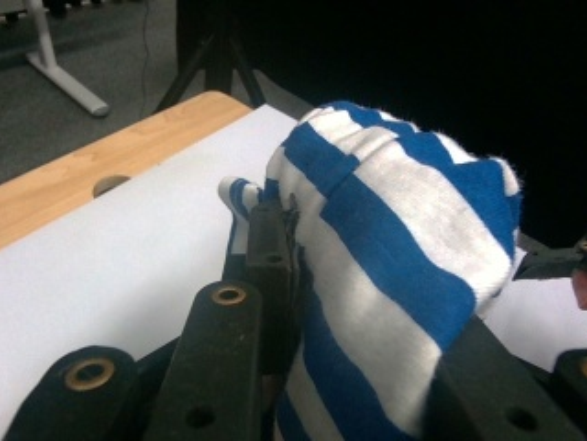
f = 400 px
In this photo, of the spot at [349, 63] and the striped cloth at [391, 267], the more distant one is the spot at [349, 63].
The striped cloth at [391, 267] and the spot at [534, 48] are 38.6in apart.
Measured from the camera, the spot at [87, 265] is 13.3in away.
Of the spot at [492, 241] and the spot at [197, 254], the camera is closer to the spot at [492, 241].
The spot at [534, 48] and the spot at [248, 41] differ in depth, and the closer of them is the spot at [534, 48].
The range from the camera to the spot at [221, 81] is 60.5in.
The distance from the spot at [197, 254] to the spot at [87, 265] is 3.8in.
